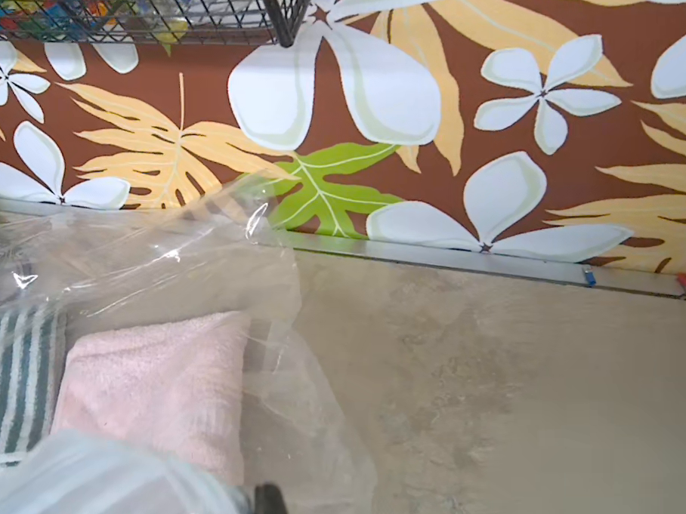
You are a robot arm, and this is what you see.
Query: Check which of point (285, 478) and point (326, 141) is farther from the camera.
(1) point (326, 141) (2) point (285, 478)
Result: 1
Query: distance camera point (190, 55)
(1) 0.105 meters (2) 0.212 meters (3) 0.427 meters (4) 0.858 meters
Result: 3
Query: Check whether the distance from the camera to point (626, 420) is below 0.6 meters.
(1) Yes (2) No
Result: 1
Query: Is point (534, 388) or point (524, 10) the nearer one?
(1) point (524, 10) (2) point (534, 388)
Result: 1
Query: Tell me the distance from the viewpoint to point (309, 61).
(1) 1.042 meters (2) 0.660 meters (3) 1.646 meters (4) 0.418 meters
Result: 4
Query: Using depth, how far is point (285, 478) from point (190, 55)?
(1) 0.714 meters (2) 0.155 meters (3) 0.332 meters
Result: 3
